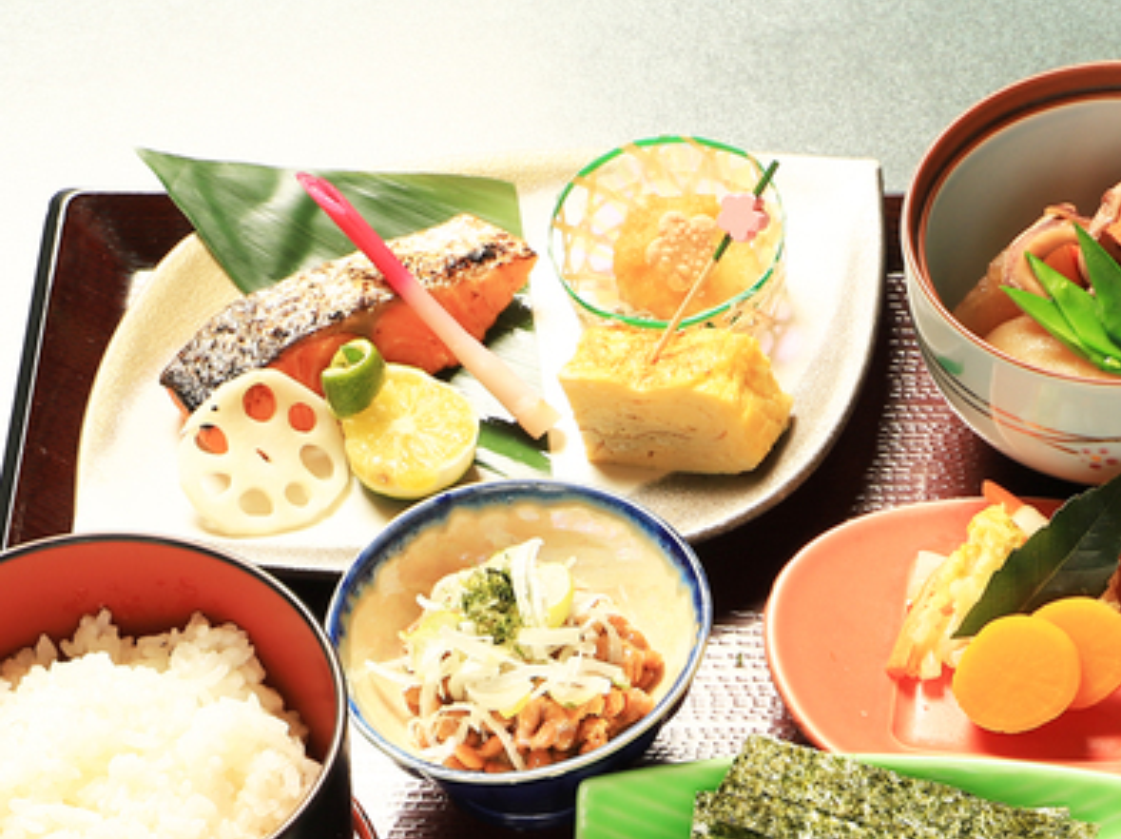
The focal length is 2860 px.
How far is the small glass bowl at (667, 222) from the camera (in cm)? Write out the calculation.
Edge pixels: (548, 233), (785, 233)
True size ≈ 7.0 cm
Size in the image = 785 - 548 = 237 px
Distance from the camera = focal length * true size / size in the image = 2860 * 7.0 / 237 = 84.5 cm
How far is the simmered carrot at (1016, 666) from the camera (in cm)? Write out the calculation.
Edge pixels: (953, 674), (1080, 674)
True size ≈ 3.3 cm
Size in the image = 1080 - 953 = 127 px
Distance from the camera = focal length * true size / size in the image = 2860 * 3.3 / 127 = 74.3 cm
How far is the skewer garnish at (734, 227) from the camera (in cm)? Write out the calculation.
Edge pixels: (778, 162), (650, 364)
True size ≈ 6.8 cm
Size in the image = sqrt((778 - 650)^2 + (364 - 162)^2) = 239 px
Distance from the camera = focal length * true size / size in the image = 2860 * 6.8 / 239 = 81.4 cm
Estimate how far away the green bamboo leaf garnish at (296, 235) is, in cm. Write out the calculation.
Edge pixels: (150, 170), (519, 202)
True size ≈ 11.0 cm
Size in the image = sqrt((519 - 150)^2 + (202 - 170)^2) = 370 px
Distance from the camera = focal length * true size / size in the image = 2860 * 11.0 / 370 = 85.0 cm
